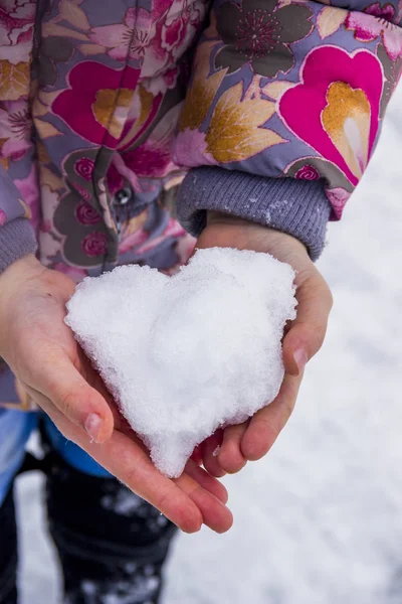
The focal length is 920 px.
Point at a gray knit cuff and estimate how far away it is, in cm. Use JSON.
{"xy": [257, 202], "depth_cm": 43.5}
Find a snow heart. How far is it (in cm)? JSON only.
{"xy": [187, 344], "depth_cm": 39.6}
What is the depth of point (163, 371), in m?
0.40
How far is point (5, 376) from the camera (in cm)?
48.1
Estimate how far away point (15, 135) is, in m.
0.44
